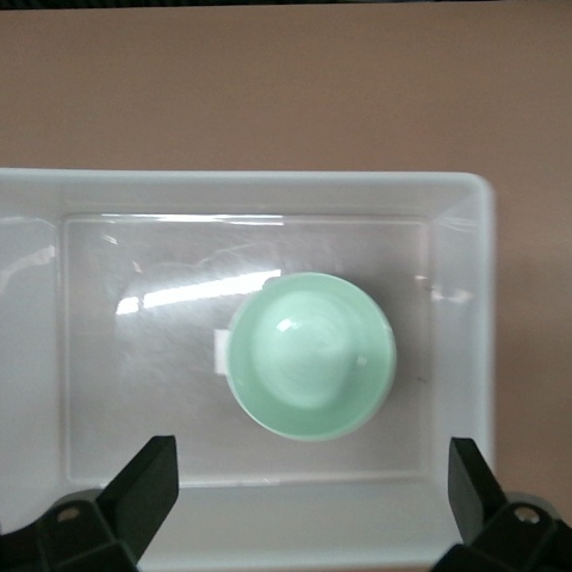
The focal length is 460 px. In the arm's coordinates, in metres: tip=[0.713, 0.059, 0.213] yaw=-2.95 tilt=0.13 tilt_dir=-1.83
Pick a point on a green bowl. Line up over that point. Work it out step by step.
Green bowl: pixel (311, 355)
Spot straight below the gripper: (315, 376)
Gap right in the picture ≈ -0.003 m
Gap up in the picture ≈ 0.017 m
Picture right, in the arm's axes = (cos(yaw), sin(yaw)) = (cos(-2.95), sin(-2.95)) = (-0.982, -0.190)
Picture up, in the arm's axes = (-sin(yaw), cos(yaw)) = (0.190, -0.982)
Move = gap right × picture right + gap up × picture up = -0.003 × (-0.982, -0.190) + 0.017 × (0.190, -0.982) = (0.006, -0.016) m
Goal = tip + move = (0.713, 0.059) + (0.006, -0.016) = (0.719, 0.043) m
Length of the move = √(0.006² + (-0.016)²) = 0.017 m
Already lined up (within 0.02 m)? 0.017 < 0.02, so yes
